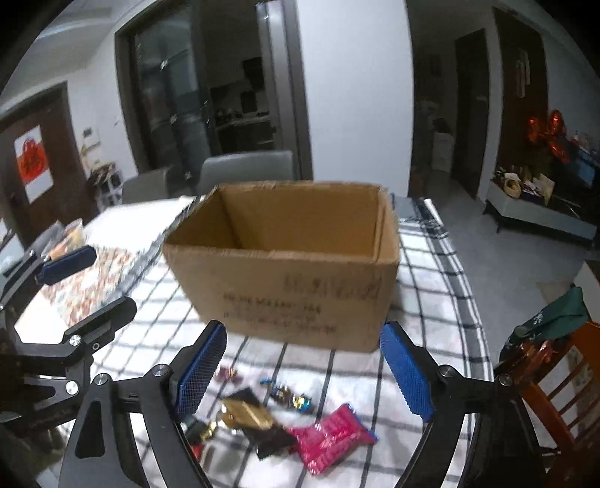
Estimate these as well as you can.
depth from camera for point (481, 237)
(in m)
Depth: 1.572 m.

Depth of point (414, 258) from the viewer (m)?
Somewhere near 0.386 m.

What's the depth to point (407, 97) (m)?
0.935 m or so.

